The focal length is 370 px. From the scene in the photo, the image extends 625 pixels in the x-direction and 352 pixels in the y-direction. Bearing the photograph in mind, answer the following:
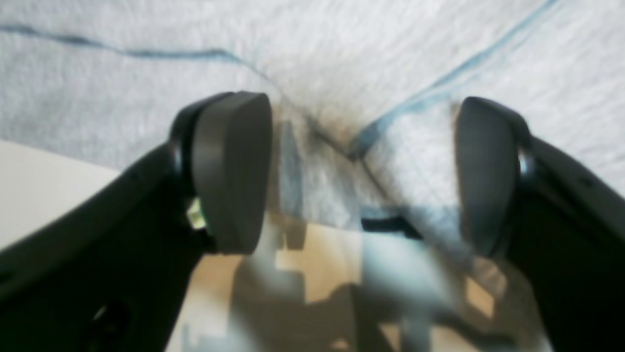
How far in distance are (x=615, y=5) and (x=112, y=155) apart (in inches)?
8.05

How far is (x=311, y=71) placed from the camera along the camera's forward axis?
135mm

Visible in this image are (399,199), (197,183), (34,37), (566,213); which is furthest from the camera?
(34,37)

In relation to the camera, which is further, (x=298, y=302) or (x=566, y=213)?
(x=298, y=302)

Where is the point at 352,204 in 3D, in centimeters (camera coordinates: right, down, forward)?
(1.4, 1.0, 13.3)

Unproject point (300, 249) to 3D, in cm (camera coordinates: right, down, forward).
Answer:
(-0.4, 2.8, 14.7)

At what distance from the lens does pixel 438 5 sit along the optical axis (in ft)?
0.390

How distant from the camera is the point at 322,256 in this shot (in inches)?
5.64

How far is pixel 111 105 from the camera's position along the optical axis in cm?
18.3

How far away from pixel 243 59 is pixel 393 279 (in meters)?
0.101

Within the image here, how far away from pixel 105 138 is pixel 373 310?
14.2 centimetres

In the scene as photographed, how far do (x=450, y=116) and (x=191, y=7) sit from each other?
0.118 m

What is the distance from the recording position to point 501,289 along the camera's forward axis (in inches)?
4.44

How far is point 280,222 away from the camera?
14.9 centimetres

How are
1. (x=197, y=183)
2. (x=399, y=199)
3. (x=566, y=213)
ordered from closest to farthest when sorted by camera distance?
(x=566, y=213) → (x=197, y=183) → (x=399, y=199)

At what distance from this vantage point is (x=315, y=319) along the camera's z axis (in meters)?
0.145

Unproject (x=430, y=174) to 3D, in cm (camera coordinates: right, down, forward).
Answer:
(3.8, -0.1, 11.6)

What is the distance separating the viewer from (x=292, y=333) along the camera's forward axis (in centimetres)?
15.0

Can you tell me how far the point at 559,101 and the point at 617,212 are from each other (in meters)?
0.061

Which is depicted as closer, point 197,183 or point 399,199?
point 197,183

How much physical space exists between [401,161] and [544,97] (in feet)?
0.160

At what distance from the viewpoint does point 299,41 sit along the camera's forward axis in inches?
5.43

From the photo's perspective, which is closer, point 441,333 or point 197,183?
point 197,183
